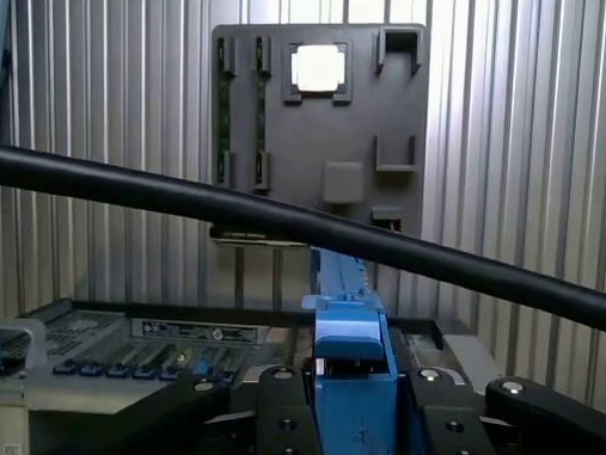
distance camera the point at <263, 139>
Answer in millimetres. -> 456 mm.
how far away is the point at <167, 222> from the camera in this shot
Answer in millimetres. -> 484 mm.
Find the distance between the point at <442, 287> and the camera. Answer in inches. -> 18.5 in.
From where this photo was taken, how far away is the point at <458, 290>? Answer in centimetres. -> 46.7 cm.
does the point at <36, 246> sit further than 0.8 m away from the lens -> Nope.
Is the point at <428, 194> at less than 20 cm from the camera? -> Nope.
